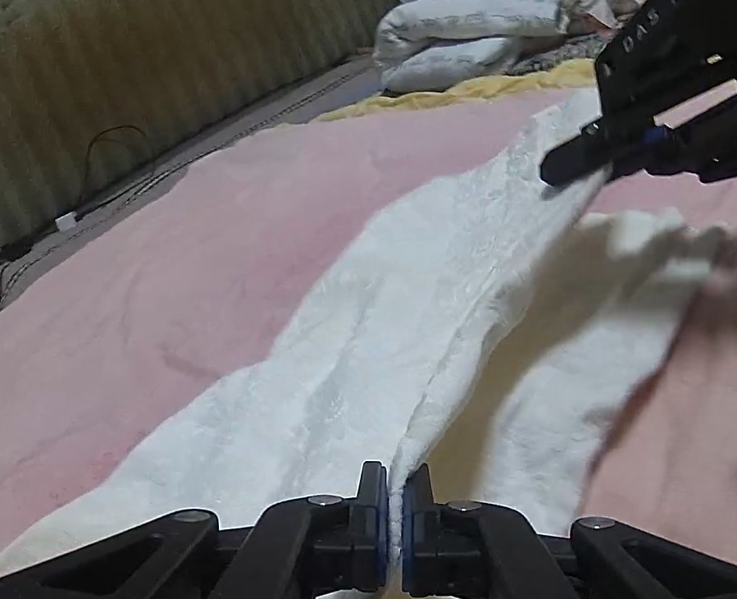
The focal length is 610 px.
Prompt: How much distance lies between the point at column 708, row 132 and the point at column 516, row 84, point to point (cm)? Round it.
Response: 52 cm

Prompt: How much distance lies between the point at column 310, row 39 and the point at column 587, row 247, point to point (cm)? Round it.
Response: 181 cm

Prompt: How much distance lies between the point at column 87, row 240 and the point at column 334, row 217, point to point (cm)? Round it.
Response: 77 cm

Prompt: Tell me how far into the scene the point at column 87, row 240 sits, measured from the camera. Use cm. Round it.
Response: 105 cm

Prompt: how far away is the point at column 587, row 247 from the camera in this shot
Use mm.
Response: 290 mm

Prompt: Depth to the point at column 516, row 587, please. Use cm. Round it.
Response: 7 cm

